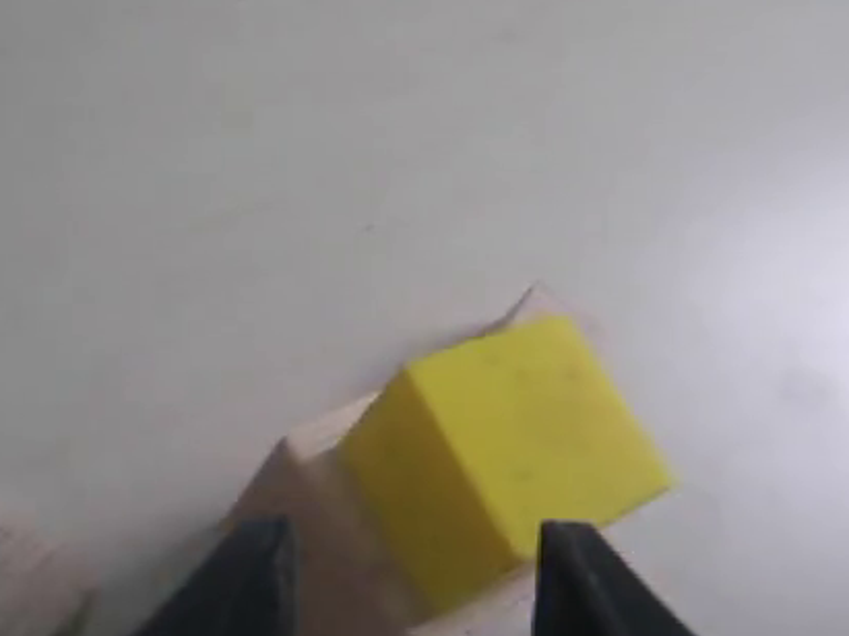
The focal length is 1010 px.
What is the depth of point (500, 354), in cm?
28.6
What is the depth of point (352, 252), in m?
0.459
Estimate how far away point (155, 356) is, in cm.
39.7
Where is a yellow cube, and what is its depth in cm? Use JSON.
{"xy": [505, 432], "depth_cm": 27.2}
